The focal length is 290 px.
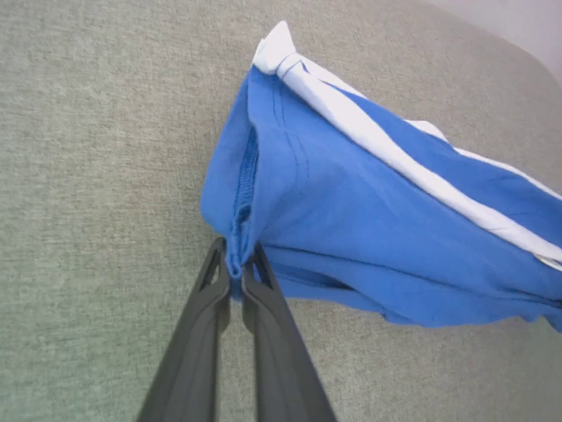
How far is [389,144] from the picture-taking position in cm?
17.4

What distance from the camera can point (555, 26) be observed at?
0.553 meters

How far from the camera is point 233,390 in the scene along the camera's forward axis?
0.130m

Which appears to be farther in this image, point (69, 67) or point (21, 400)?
point (69, 67)

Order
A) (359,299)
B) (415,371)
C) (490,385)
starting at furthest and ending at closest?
1. (490,385)
2. (415,371)
3. (359,299)

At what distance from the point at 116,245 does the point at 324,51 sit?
0.188 metres

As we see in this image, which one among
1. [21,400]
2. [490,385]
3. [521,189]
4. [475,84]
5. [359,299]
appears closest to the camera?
[21,400]

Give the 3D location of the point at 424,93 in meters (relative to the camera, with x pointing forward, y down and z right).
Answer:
(0.253, -0.099, 0.120)

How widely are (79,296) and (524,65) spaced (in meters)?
0.569

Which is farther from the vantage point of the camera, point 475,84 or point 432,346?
point 475,84

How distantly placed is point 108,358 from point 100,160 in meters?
0.083

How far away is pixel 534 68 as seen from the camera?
435 mm

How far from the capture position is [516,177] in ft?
0.680

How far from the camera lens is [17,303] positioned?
0.313 feet

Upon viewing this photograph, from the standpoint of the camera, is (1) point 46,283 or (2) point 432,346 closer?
(1) point 46,283

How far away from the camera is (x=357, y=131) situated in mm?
166

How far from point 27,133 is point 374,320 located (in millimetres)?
198

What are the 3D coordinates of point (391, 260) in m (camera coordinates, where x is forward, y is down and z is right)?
(0.154, 0.025, 0.055)

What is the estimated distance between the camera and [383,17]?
0.873 ft

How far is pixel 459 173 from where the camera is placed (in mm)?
202

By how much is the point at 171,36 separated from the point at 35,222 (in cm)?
11.8

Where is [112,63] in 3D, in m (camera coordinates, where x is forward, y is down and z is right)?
(0.130, -0.073, -0.083)

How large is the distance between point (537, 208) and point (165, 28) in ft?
0.873
